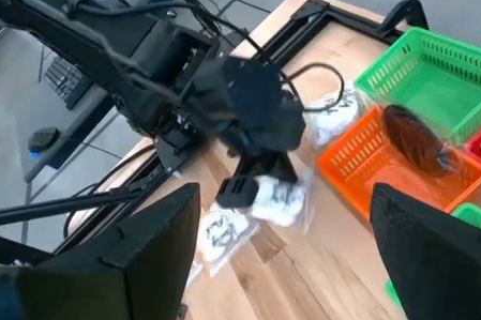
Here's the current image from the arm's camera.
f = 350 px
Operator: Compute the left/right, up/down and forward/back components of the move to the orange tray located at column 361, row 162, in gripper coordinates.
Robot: 13.1 cm right, 13.3 cm down, 31.7 cm forward
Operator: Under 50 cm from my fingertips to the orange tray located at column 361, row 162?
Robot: yes
